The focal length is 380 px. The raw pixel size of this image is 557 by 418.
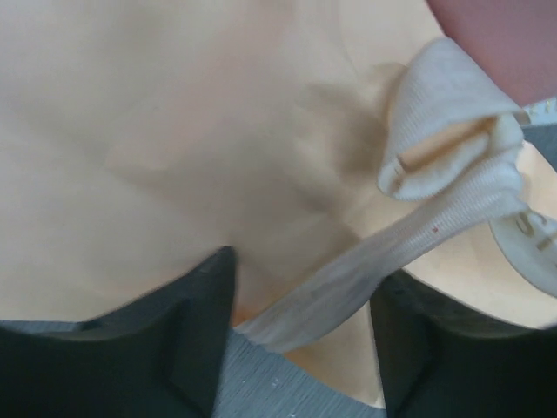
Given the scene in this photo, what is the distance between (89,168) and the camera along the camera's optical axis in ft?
0.457

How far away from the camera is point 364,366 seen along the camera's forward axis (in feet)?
0.481

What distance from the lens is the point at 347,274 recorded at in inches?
4.83

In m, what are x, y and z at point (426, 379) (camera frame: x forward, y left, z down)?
(0.073, -0.030, 0.034)

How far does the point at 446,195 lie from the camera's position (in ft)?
0.369

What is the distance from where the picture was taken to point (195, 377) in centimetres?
9.7

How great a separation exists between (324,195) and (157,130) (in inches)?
2.49

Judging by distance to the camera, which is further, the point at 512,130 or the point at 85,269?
the point at 85,269

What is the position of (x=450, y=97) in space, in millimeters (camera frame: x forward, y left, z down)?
(116, -55, -35)

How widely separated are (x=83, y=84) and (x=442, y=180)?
132 millimetres

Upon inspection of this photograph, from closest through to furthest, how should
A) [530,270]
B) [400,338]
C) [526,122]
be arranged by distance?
[400,338] < [530,270] < [526,122]

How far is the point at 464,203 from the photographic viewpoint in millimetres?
109

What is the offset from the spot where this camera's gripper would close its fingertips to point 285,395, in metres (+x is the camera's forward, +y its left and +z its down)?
(0.063, 0.005, 0.087)

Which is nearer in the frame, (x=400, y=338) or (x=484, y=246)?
(x=400, y=338)

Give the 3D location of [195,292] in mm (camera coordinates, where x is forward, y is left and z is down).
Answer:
(100, 21, 22)

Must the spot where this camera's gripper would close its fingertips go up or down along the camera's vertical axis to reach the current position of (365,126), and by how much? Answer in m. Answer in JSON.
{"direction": "up", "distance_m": 0.048}

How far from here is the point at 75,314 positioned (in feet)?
0.488

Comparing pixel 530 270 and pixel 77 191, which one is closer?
pixel 530 270

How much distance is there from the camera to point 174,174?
0.453 feet

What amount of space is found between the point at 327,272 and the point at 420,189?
41 millimetres

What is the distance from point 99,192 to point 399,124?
108 mm

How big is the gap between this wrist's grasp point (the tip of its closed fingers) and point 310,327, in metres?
0.031

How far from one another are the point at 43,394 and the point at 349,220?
107 mm

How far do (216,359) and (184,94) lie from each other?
0.293ft

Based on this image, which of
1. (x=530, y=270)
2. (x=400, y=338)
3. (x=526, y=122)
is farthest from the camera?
(x=526, y=122)

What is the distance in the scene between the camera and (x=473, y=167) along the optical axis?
0.111m

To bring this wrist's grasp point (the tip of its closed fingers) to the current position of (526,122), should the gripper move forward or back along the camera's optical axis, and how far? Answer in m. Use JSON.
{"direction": "forward", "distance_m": 0.069}
